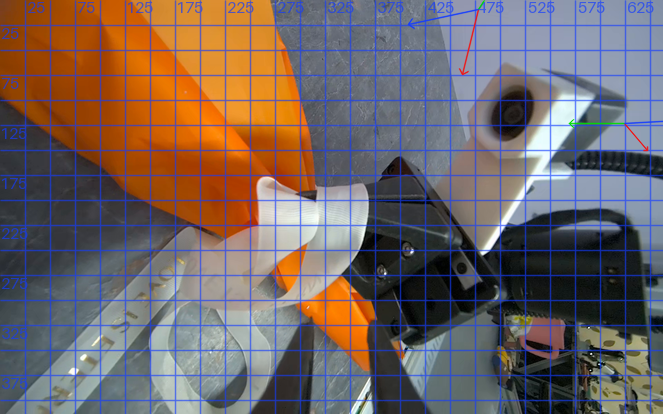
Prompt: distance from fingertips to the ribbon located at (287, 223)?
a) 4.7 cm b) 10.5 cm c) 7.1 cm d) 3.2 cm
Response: a)

